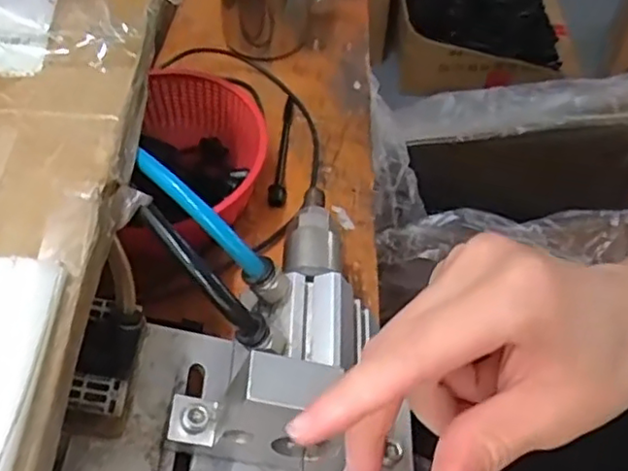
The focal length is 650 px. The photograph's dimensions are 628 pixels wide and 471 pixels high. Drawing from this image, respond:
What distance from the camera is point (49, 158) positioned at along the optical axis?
247 mm

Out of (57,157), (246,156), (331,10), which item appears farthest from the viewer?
(331,10)

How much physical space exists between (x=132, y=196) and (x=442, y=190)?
81.7cm

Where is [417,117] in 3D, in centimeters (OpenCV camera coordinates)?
(15.9, -18.3, 101.7)

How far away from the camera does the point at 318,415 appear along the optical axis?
0.190m

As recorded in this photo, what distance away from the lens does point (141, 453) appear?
10.73 inches

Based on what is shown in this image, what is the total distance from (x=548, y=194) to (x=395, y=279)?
0.423m

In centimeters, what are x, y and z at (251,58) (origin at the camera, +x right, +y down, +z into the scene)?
(-4.8, -13.6, 49.7)

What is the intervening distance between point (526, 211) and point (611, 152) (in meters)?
0.163

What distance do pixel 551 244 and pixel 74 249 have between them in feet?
2.102

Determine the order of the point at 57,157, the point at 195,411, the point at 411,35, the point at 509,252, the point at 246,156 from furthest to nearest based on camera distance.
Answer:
the point at 411,35
the point at 246,156
the point at 195,411
the point at 57,157
the point at 509,252

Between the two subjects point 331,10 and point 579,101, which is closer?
point 331,10

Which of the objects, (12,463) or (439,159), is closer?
(12,463)

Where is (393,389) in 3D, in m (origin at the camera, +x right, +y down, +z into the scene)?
(0.022, 0.044, 0.188)

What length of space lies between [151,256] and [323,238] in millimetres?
116

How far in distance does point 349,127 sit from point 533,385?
0.282 meters

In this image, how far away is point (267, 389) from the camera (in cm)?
23.6

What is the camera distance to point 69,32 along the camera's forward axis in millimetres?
290

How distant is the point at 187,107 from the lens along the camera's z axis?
448 millimetres

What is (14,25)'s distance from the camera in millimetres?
282

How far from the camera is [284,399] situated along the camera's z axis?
0.237 m

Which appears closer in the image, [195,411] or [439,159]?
[195,411]

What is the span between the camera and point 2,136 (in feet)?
0.825
